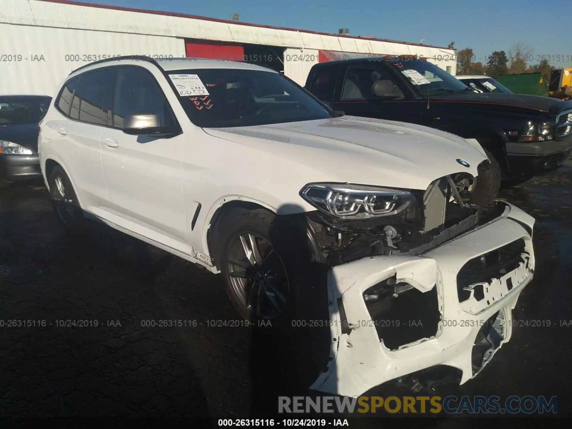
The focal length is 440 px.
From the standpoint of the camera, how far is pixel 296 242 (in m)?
2.32

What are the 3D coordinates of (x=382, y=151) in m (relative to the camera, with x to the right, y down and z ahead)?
(0.56, -0.37, 2.56)

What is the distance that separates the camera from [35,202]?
680 centimetres

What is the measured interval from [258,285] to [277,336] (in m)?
0.33

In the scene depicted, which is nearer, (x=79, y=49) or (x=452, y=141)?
(x=452, y=141)

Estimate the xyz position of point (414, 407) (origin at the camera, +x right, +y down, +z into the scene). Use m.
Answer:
(0.67, 1.01, 2.28)

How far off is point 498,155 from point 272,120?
3183 mm

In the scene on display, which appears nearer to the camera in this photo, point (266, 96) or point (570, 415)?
point (570, 415)

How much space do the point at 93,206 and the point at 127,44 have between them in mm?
12590

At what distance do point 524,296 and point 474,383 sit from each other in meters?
1.25

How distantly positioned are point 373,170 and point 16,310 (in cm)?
293

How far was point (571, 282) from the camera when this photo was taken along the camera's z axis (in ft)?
11.7

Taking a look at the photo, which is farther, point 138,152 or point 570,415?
point 138,152

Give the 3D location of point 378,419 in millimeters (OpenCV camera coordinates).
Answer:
(470, 1043, 2219)

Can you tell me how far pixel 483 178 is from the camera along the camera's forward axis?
3.39 meters

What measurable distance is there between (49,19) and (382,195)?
47.4 ft

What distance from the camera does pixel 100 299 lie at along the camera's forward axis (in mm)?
3521

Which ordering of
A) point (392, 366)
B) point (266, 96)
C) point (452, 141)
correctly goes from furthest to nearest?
point (266, 96)
point (452, 141)
point (392, 366)

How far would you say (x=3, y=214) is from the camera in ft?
20.2

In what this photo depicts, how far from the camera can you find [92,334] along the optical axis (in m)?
3.04

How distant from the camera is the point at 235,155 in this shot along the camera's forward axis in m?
2.68

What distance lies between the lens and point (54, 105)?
192 inches

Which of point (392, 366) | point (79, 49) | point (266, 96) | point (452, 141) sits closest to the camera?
point (392, 366)
